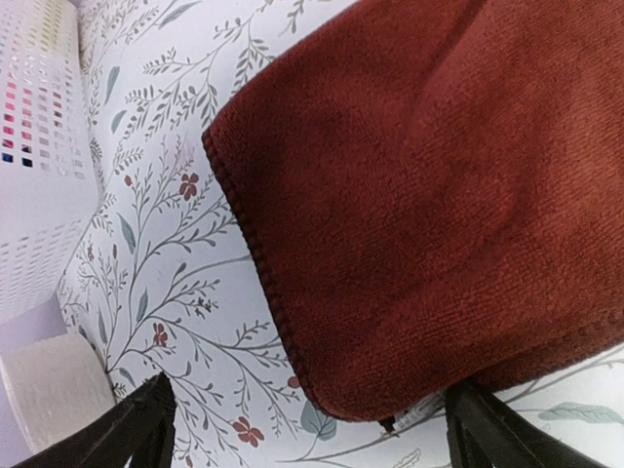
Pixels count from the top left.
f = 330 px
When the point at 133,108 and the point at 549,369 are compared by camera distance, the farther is the point at 133,108.
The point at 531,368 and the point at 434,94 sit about 3.4 inches from each other.
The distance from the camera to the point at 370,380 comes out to 3.7 inches.
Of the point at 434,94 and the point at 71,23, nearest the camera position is the point at 434,94.
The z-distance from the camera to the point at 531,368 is 3.2 inches.
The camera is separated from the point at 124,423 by 2.5 inches.
